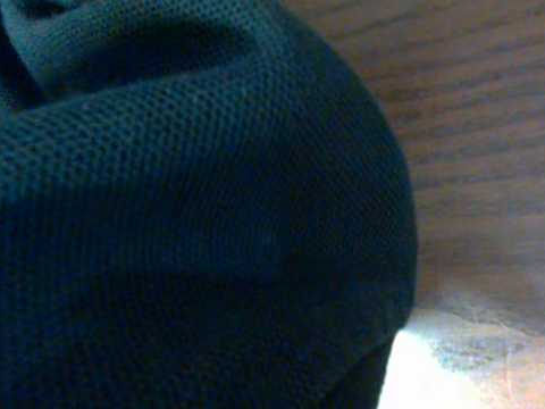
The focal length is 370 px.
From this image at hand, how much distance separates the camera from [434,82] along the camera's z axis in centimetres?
8.1

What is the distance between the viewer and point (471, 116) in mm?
81

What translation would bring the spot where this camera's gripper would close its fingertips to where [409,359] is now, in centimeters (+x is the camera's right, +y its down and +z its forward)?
(4.2, 0.7, 0.5)

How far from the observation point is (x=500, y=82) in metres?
0.08

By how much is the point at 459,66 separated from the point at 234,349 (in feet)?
0.23

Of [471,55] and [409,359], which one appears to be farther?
[409,359]

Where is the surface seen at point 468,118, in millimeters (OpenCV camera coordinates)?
(42, -18, 81)

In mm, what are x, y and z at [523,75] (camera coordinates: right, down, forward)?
(51, -26, 77)

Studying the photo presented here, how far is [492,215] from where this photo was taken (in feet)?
0.28

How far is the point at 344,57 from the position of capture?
8.4 centimetres

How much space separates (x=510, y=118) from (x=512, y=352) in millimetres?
56

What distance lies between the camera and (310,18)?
8.3 centimetres

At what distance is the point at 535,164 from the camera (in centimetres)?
8.1

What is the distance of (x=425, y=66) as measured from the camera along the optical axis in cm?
8.0

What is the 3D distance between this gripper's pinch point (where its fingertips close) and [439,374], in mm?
51

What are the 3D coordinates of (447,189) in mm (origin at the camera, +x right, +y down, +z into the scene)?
(40, -3, 86)

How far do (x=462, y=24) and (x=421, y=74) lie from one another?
0.01m

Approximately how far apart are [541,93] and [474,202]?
25 millimetres

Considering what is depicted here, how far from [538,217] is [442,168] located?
0.074ft

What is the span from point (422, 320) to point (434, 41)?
66 mm

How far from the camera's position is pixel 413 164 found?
86 millimetres

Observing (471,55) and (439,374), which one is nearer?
(471,55)
